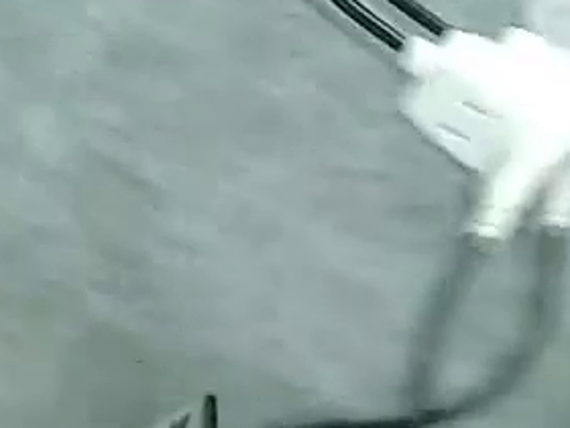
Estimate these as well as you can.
Operator: Please tell me the depth of the spot at pixel (92,176) as seen from the camera. I need it in centimetres.
Robot: 22.3 centimeters
Operator: Distance of the spot at pixel (469,359) from the lens? I need it in centimetres.
Robot: 24.7 centimeters
Operator: Which is closest to the camera between the spot at pixel (200,316) and the spot at pixel (233,19)?
Robot: The spot at pixel (200,316)
Operator: Can you tell how far the spot at pixel (200,117) is from the camera? I need it in centimetres.
Robot: 24.9 centimeters
Operator: Based on this photo, what's the distance between the spot at pixel (33,386) and the spot at pixel (469,359)? I need it in centimetres.
Robot: 11.8 centimeters
Operator: Estimate how far from the lens the spot at pixel (33,386) is. I need it in centimetres.
Robot: 18.7 centimeters
